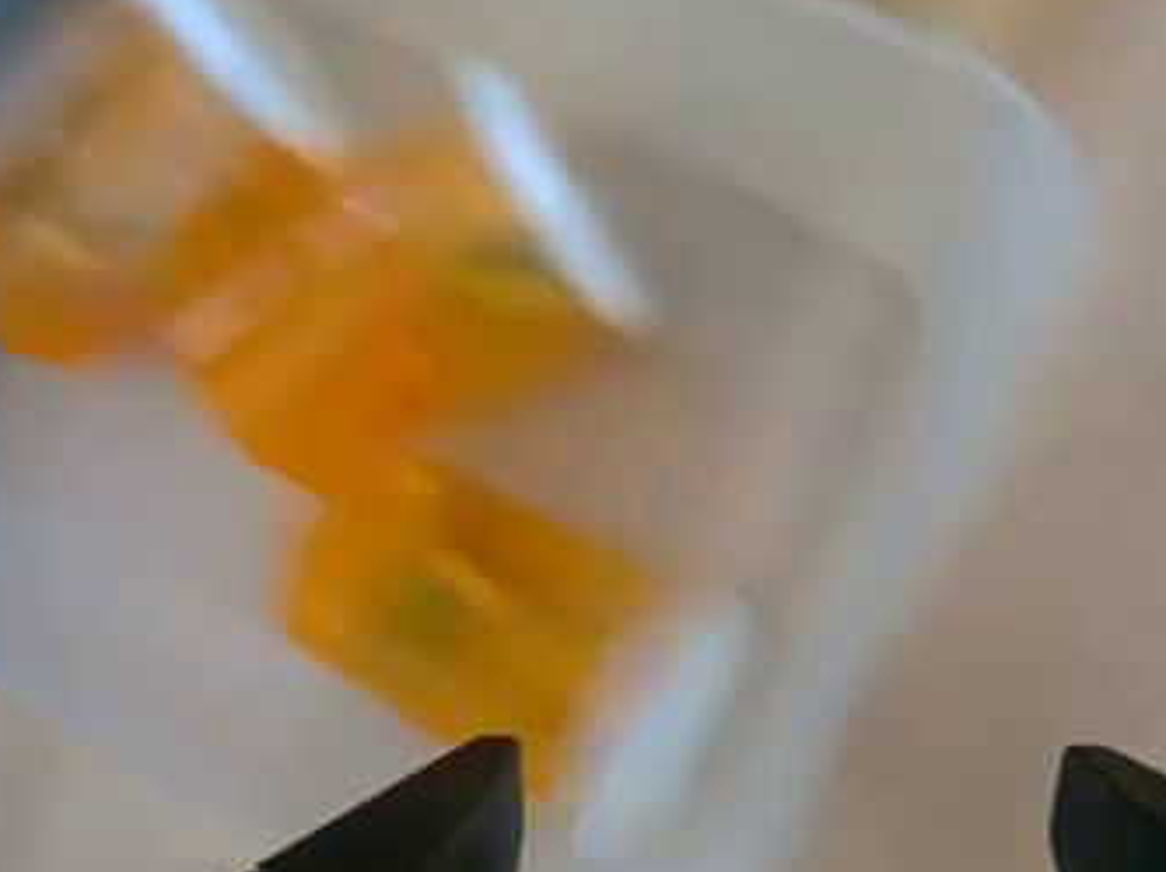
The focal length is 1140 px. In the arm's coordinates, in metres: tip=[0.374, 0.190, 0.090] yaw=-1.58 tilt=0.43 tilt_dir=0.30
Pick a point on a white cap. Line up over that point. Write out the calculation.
White cap: pixel (667, 691)
Spot straight below the gripper: (819, 743)
Offset right in the image ≈ -0.026 m
Offset up in the image ≈ 0.010 m
Image right, in the arm's axes = (cos(yaw), sin(yaw)) = (cos(-1.58), sin(-1.58)) = (-0.009, -1.000)
Image up, in the arm's axes = (-sin(yaw), cos(yaw)) = (1.000, -0.009)
Move = offset right · image right + offset up · image up = -0.026 · (-0.009, -1.000) + 0.010 · (1.000, -0.009) = (0.010, 0.026) m
New position = tip + move = (0.374, 0.190) + (0.010, 0.026) = (0.384, 0.216) m
Length of the move = √(0.010² + 0.026²) = 0.028 m
Lined up before moving (within 0.02 m)? 0.028 ≥ 0.02, so no
